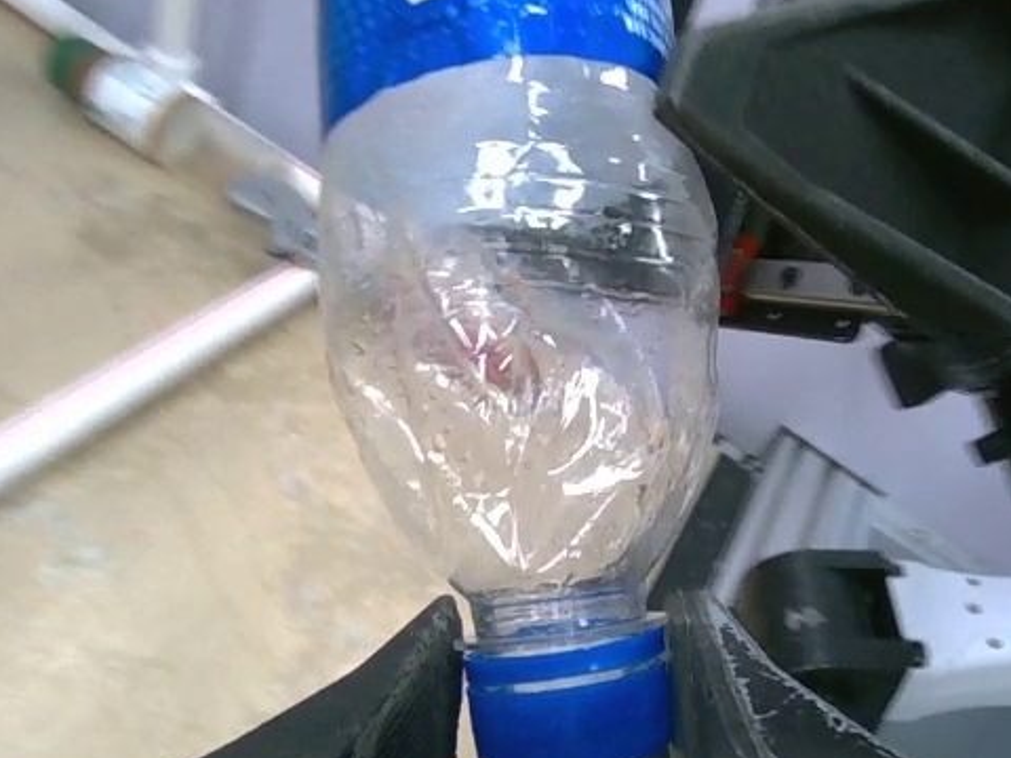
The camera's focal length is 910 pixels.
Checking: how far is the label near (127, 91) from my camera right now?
around 60.1 cm
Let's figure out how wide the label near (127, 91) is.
around 5.4 cm
